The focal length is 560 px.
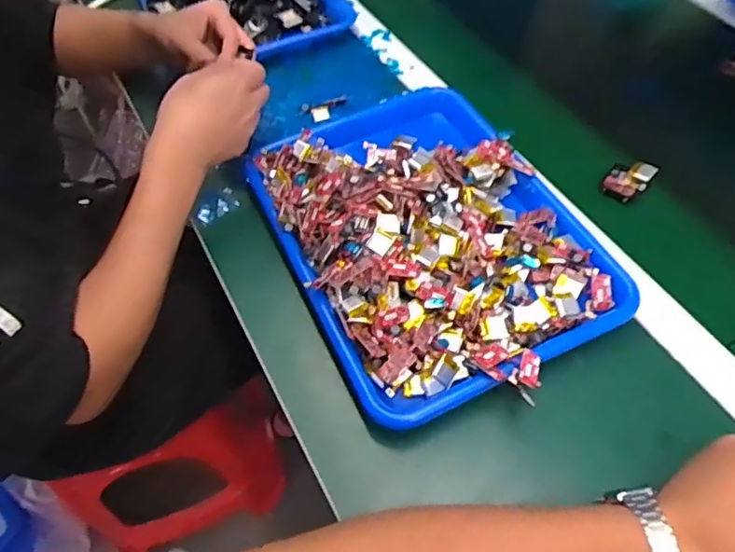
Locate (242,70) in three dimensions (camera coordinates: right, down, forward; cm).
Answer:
(-11.1, -18.2, 49.6)

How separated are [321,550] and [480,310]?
21.8cm

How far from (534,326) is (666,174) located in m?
0.409

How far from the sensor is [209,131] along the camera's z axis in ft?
1.593

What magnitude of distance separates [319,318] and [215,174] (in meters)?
0.205

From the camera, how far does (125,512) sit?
0.916 meters

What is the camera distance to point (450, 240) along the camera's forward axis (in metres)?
0.490

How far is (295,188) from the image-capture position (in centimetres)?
53.0

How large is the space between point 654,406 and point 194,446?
796mm

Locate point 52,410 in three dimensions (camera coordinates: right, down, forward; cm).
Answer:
(-24.3, 10.4, 43.3)

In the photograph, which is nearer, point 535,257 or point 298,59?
point 535,257

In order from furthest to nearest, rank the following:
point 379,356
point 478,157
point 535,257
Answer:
point 478,157 → point 535,257 → point 379,356

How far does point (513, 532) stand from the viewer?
0.342 m

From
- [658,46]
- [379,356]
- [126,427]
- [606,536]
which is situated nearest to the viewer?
[606,536]

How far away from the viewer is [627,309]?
45.7 cm

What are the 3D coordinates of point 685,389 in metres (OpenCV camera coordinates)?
(0.244, 0.087, 0.431)

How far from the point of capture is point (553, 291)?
47.8 centimetres

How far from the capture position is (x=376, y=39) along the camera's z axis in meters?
0.713

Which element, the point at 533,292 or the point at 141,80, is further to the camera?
the point at 141,80

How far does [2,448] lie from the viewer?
1.375 ft

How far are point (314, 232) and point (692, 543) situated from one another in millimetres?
348

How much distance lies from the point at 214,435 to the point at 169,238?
0.625m
